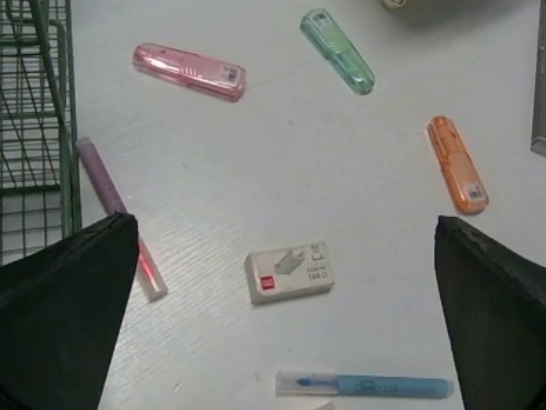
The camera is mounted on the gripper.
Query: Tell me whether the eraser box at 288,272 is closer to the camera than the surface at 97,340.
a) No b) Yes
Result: a)
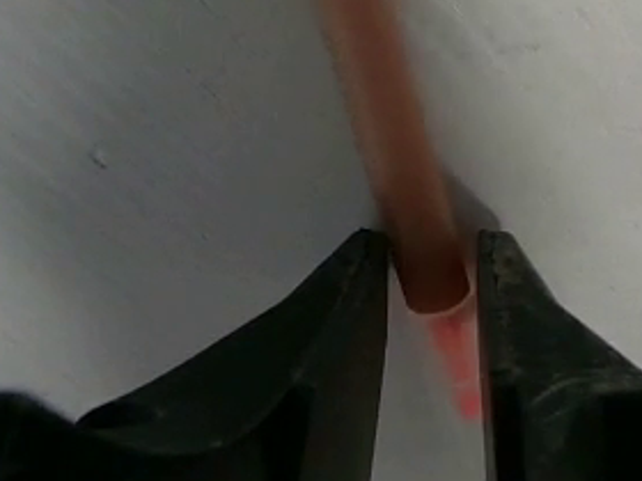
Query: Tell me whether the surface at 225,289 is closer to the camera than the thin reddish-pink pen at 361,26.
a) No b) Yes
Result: a)
